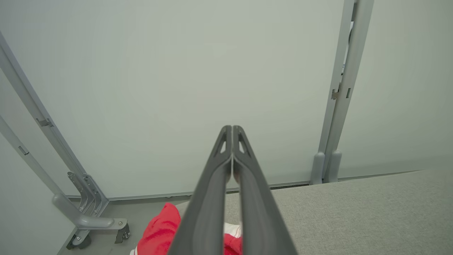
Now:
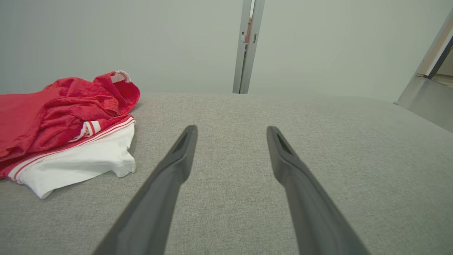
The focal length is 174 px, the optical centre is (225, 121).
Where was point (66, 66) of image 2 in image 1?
[147, 147]
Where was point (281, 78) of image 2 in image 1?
[382, 129]
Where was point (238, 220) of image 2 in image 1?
out of view
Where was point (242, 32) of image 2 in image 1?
[333, 90]
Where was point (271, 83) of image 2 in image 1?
[369, 137]
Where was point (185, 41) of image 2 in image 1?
[266, 110]
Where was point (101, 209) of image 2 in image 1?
out of view
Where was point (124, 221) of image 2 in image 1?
on the gripper
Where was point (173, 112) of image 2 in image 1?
out of view
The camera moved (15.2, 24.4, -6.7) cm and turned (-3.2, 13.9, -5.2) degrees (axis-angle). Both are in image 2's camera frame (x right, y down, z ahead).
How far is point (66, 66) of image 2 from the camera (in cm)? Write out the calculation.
Match in image 1: (147, 147)
Lens distortion: too large to triangulate
Depth ≈ 64.0 cm
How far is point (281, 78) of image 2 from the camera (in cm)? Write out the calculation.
Match in image 1: (382, 129)
Lens distortion: too large to triangulate
Depth ≈ 82.4 cm
